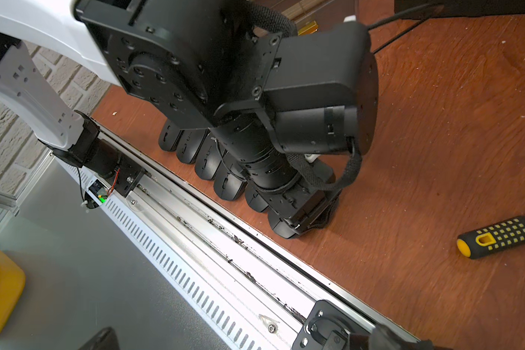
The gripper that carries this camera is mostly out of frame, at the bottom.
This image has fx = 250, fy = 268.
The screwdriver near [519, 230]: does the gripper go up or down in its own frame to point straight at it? Down.
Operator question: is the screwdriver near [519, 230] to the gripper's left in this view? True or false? false
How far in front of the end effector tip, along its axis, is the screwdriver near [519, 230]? Approx. 15cm.
